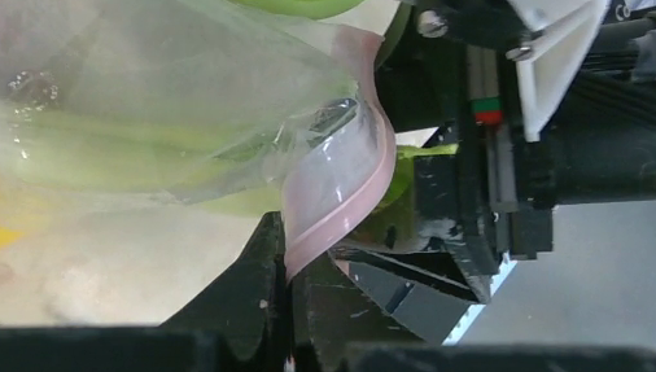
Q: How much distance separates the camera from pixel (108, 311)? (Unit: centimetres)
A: roughly 29.3 centimetres
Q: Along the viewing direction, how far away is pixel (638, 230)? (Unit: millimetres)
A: roughly 544 millimetres
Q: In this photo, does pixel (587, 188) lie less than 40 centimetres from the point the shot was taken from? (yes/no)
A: yes
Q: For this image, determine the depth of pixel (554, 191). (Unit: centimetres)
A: roughly 16.8 centimetres
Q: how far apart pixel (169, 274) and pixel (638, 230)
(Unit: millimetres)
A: roughly 445 millimetres
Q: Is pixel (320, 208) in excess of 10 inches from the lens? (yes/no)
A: no
